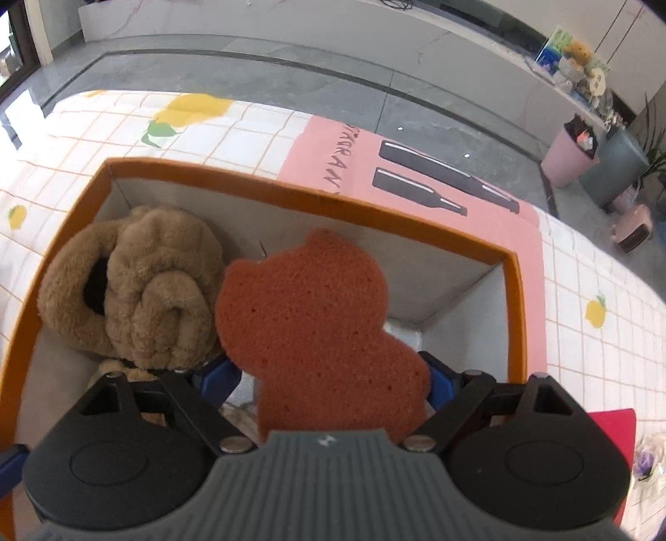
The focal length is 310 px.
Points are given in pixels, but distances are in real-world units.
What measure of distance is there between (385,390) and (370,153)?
0.263 metres

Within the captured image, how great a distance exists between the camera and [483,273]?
0.157 metres

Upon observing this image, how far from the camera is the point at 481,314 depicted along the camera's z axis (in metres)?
0.155

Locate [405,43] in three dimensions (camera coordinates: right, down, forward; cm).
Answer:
(32.3, -100.0, 101.2)

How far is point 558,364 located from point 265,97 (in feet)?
3.573

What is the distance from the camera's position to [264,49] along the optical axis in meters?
1.088

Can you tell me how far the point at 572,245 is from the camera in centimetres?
32.0

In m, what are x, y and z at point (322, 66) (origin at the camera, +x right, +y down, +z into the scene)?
(-0.025, -0.879, 1.069)

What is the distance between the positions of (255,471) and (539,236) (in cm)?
38.2

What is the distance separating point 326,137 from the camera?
0.980 feet

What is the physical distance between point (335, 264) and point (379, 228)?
45 mm

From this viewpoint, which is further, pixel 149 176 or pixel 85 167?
pixel 85 167

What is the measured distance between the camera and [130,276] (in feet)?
0.391

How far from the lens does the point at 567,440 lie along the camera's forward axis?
0.048 metres

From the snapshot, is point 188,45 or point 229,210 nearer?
point 229,210

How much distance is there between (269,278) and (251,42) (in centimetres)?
152.8

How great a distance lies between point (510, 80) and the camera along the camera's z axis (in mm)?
983

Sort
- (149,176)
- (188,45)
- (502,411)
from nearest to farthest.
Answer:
1. (502,411)
2. (149,176)
3. (188,45)

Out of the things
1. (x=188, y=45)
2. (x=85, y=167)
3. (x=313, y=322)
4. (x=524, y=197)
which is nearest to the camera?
(x=313, y=322)

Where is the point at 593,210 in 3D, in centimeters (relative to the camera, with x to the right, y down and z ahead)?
(125.3, -33.1, 105.3)

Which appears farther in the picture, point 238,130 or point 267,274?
point 238,130

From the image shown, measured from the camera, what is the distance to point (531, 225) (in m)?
0.313

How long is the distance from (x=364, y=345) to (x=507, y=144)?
53.18 inches
